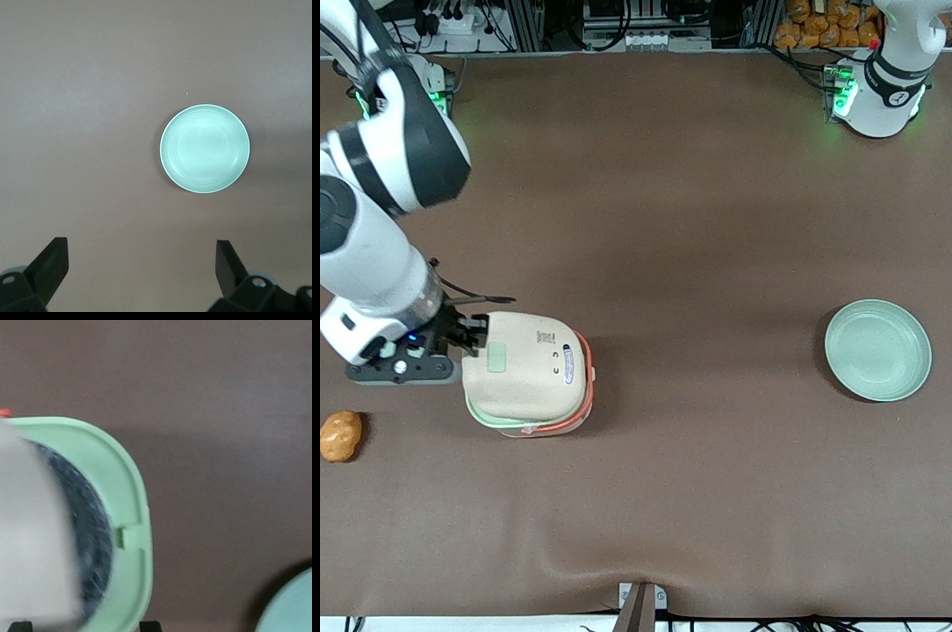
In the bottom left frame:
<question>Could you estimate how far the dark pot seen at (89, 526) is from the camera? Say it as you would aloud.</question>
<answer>Twenty-five centimetres</answer>
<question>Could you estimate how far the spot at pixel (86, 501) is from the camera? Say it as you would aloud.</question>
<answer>Twenty-five centimetres</answer>
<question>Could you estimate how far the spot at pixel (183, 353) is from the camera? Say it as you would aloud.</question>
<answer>Forty-three centimetres</answer>
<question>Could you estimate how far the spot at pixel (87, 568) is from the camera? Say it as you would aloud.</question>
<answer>Twenty-five centimetres</answer>
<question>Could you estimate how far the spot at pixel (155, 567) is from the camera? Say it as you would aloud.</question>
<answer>Forty-three centimetres</answer>
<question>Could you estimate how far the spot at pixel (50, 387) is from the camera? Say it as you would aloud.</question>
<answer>Forty-two centimetres</answer>
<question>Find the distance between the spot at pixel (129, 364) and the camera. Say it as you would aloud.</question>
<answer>Forty-two centimetres</answer>
